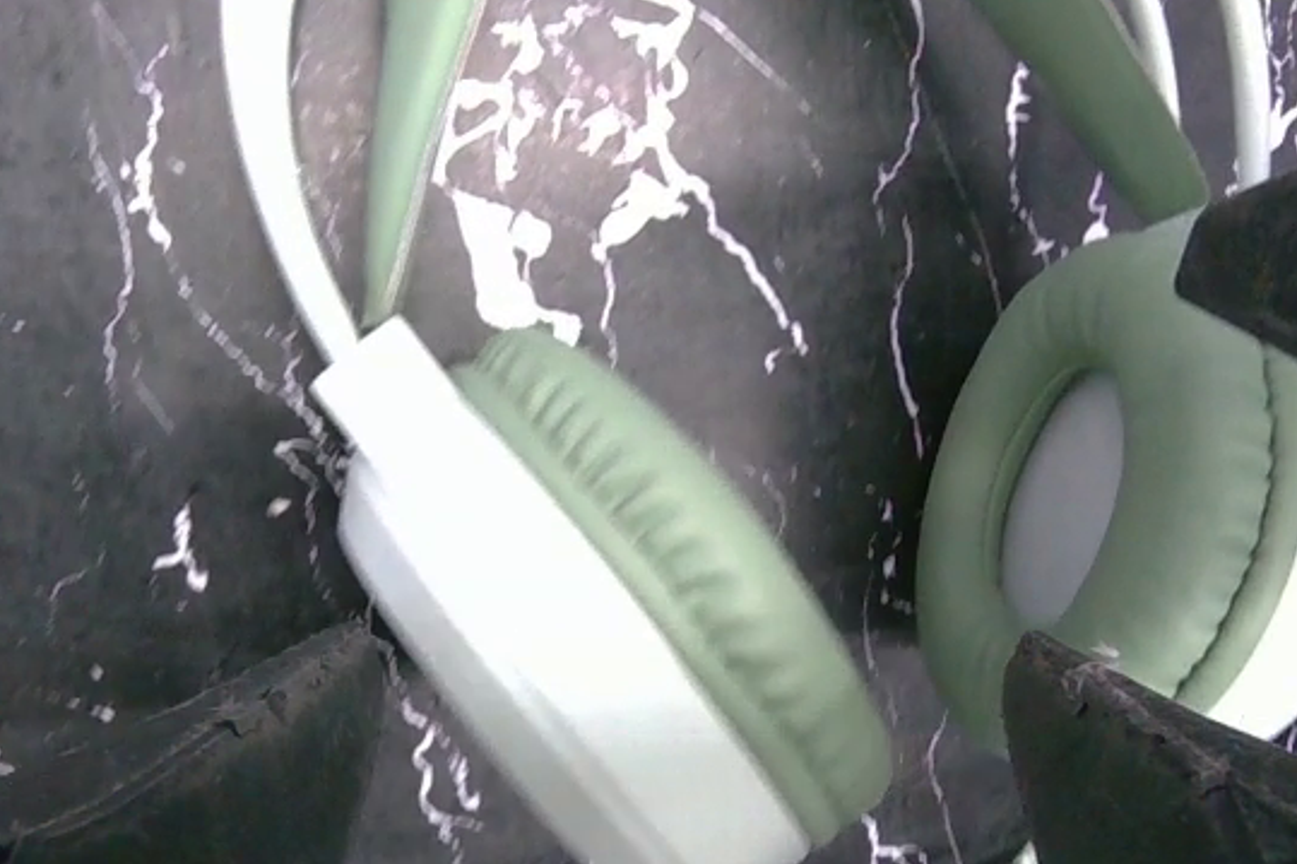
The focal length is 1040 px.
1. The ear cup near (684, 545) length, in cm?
Around 8.8 centimeters.
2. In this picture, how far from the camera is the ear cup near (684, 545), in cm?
Around 13.2 centimeters.
